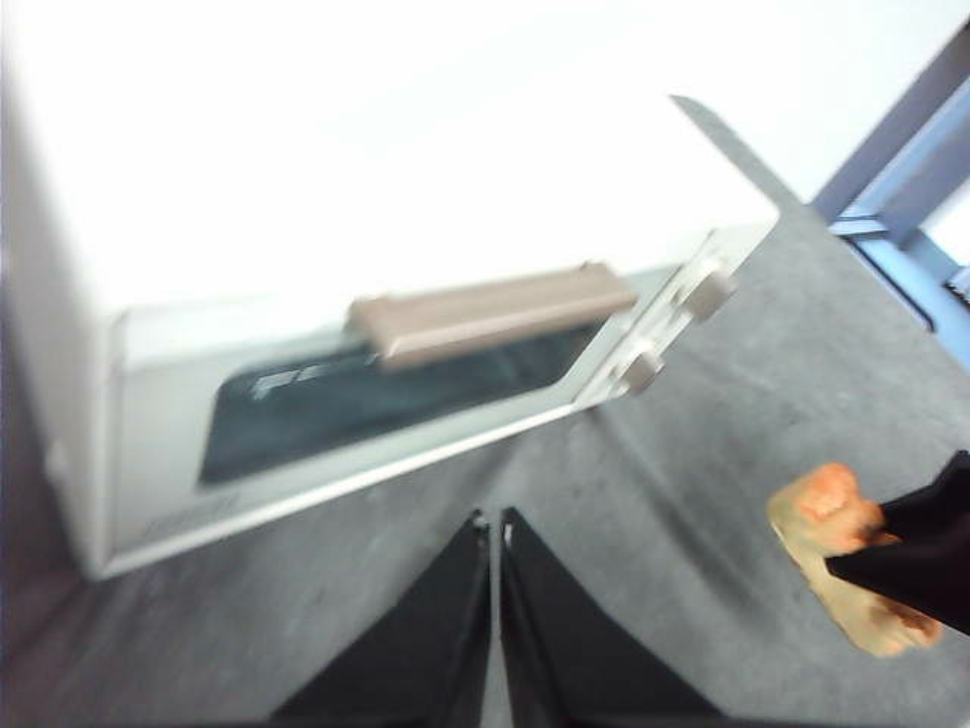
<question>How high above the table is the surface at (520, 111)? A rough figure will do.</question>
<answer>about 8 inches</answer>
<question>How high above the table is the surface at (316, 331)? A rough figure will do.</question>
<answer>about 7 inches</answer>
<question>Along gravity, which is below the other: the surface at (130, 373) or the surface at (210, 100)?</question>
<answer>the surface at (130, 373)</answer>
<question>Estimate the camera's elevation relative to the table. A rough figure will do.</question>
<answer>about 14 inches</answer>
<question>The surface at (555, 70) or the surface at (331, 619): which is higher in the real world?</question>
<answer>the surface at (555, 70)</answer>
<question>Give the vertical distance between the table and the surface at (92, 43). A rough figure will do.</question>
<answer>about 8 inches</answer>
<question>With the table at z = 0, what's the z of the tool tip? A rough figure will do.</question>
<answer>about 10 inches</answer>
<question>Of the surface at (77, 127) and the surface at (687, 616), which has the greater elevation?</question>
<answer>the surface at (77, 127)</answer>
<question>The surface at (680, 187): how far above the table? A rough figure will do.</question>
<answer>about 8 inches</answer>
